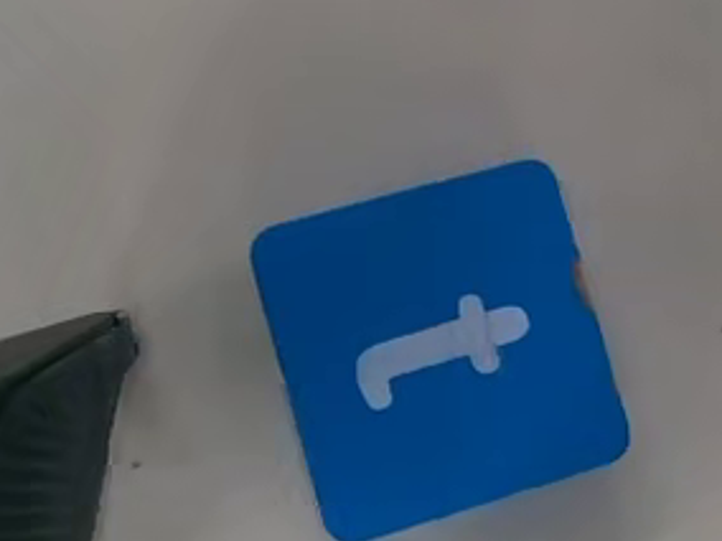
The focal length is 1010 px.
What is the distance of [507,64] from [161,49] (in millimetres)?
38

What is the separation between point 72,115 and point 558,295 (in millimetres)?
55

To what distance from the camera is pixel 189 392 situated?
0.347 ft

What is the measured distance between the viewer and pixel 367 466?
9.3cm

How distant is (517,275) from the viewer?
0.315 feet

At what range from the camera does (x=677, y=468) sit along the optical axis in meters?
0.103

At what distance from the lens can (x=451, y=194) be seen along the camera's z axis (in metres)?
0.097

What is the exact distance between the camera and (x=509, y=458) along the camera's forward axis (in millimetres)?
93

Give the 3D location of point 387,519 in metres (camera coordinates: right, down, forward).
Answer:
(0.003, 0.023, 0.092)

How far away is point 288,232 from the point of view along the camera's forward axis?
0.096 m

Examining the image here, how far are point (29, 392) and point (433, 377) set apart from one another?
36 mm

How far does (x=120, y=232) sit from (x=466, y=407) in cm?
4.2

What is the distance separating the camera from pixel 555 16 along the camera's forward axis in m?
0.112

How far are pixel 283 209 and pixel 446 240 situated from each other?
0.84 inches

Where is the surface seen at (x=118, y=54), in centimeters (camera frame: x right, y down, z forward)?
(-2.6, -2.3, 11.0)

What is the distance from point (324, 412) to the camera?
9.3 centimetres

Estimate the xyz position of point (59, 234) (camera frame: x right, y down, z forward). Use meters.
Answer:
(-0.032, -0.004, 0.108)

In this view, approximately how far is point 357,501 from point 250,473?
0.63 inches
